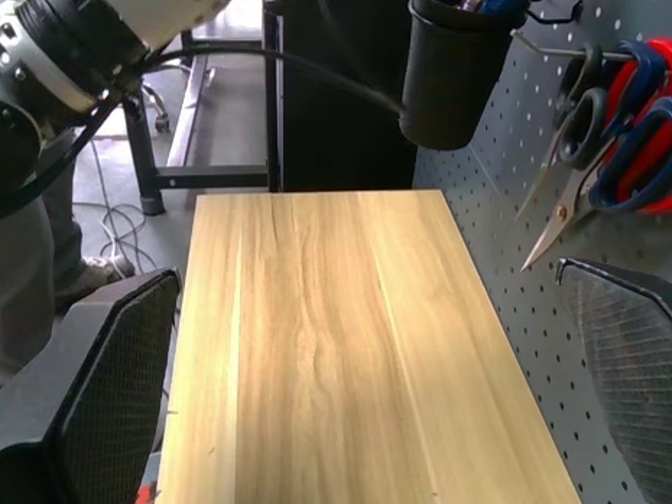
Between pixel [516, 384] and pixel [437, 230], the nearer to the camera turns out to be pixel [516, 384].
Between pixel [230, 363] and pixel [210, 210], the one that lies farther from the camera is pixel [210, 210].
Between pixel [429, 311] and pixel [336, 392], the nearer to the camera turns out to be pixel [336, 392].
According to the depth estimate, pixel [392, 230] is 613 millimetres from the camera.
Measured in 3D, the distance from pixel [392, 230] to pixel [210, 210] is 201 millimetres.
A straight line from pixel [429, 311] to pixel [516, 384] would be 99 millimetres long.
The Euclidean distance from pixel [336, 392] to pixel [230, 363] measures 89 millimetres.
